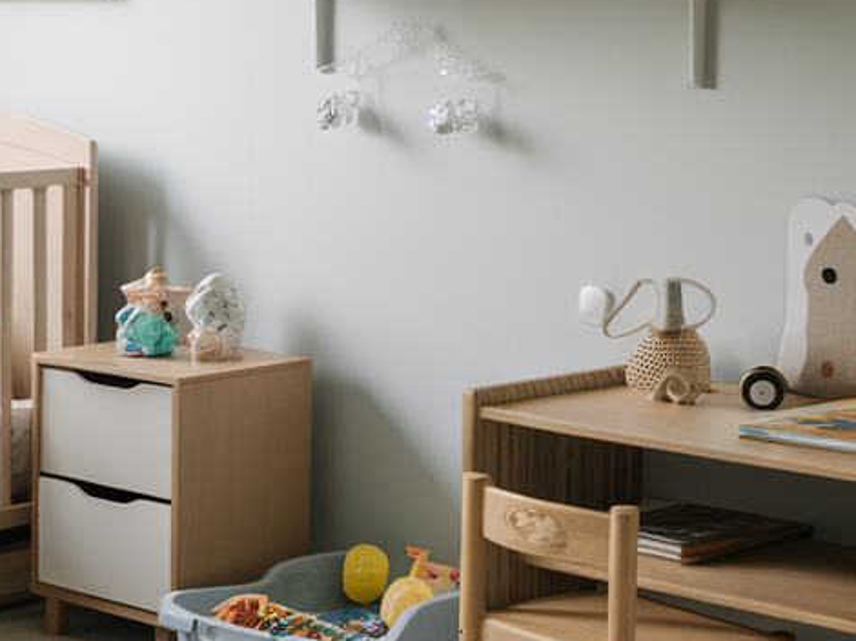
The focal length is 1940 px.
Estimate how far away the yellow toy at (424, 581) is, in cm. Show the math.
Endpoints: (380, 614), (456, 569)
Physical size ≈ 15.2 cm
Size in the image = √((456 − 380)² + (614 − 569)²) = 88 px
Distance = focal length × physical size ÷ size in the image = 1940 × 15.2 ÷ 88 = 335.1 cm
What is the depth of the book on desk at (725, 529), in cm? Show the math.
Endpoints: (638, 533), (813, 533)
Physical size ≈ 26.0 cm
Size in the image = 813 − 638 = 175 px
Distance = focal length × physical size ÷ size in the image = 1940 × 26.0 ÷ 175 = 288.2 cm
